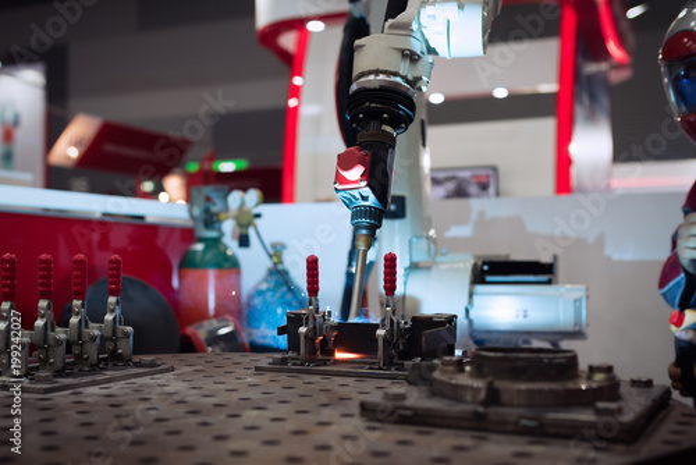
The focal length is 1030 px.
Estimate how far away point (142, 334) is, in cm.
205.9
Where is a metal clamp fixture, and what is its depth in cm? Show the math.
Pixel: (48, 323)
Endpoints: (43, 255), (52, 372)
Apparent span = √((52 - 43)² + (372 - 255)²) = 117 px
Actual span ≈ 18.0 cm
Depth = focal length × actual span / apparent span = 1030 × 18.0 / 117 = 158.5 cm
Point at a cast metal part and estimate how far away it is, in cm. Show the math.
Pixel: (526, 379)
Endpoints: (433, 377), (618, 382)
Apparent span = √((618 - 433)² + (382 - 377)²) = 185 px
Actual span ≈ 23.8 cm
Depth = focal length × actual span / apparent span = 1030 × 23.8 / 185 = 132.5 cm
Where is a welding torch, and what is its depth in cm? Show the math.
Pixel: (370, 163)
Endpoints: (351, 316), (382, 80)
Apparent span = √((382 - 351)² + (316 - 80)²) = 238 px
Actual span ≈ 39.9 cm
Depth = focal length × actual span / apparent span = 1030 × 39.9 / 238 = 172.7 cm
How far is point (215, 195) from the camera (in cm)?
245.7
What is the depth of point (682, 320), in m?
1.942
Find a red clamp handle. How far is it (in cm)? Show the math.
Pixel: (45, 277)
Endpoints: (45, 254), (45, 300)
Apparent span = 300 - 254 = 46 px
Actual span ≈ 7.2 cm
Depth = focal length × actual span / apparent span = 1030 × 7.2 / 46 = 161.2 cm
